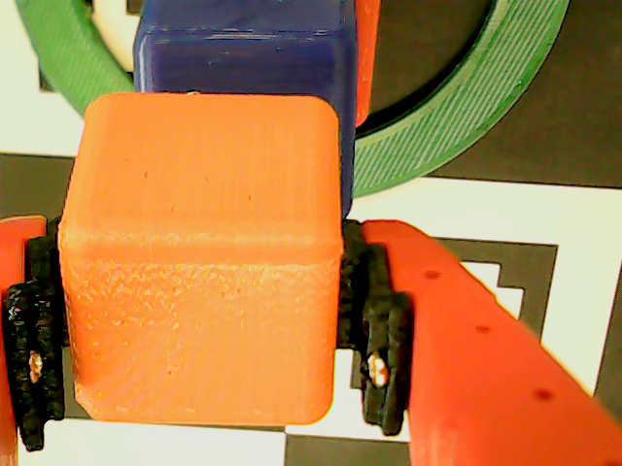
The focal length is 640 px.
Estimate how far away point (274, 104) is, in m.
0.12
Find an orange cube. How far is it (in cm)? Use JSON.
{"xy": [201, 248], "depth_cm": 10.2}
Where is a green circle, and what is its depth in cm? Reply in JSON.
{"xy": [517, 38], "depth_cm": 19.9}
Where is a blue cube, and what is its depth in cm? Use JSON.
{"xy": [282, 48], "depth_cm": 13.4}
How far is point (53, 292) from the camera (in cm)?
10.9
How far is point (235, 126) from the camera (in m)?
0.12
